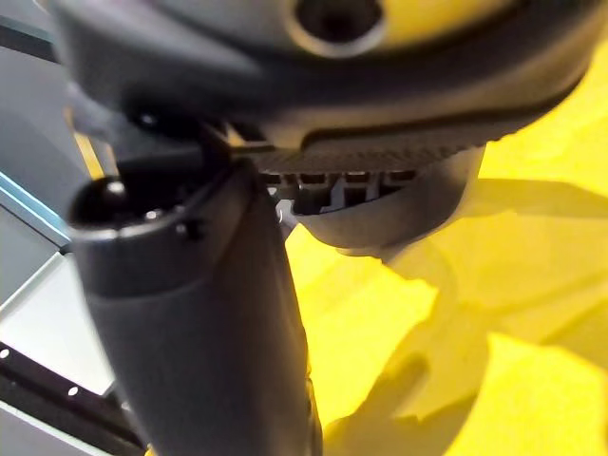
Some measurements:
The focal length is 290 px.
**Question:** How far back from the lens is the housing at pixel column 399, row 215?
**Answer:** 0.158 m.

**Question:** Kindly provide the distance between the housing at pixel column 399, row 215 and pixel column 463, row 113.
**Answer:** 0.109 m.

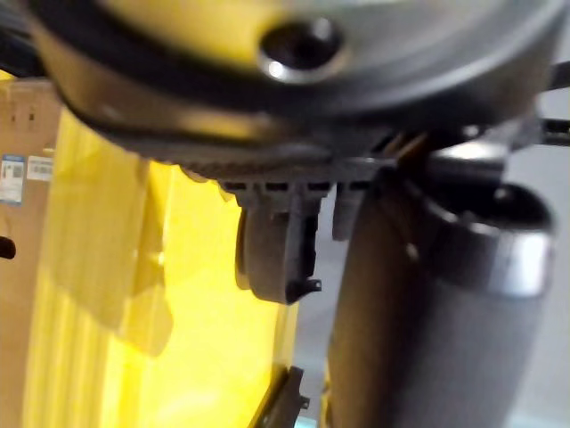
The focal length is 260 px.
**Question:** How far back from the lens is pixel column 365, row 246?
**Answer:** 0.063 m.

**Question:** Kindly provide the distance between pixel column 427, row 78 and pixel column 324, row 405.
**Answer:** 0.093 m.

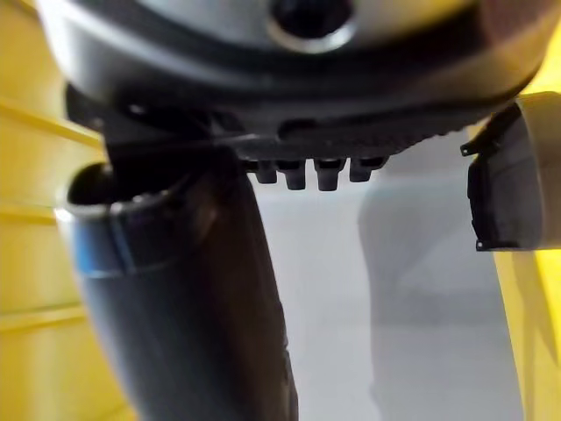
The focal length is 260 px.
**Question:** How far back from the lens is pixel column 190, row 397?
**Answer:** 0.063 m.

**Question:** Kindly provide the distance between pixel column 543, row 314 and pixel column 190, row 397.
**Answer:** 0.106 m.

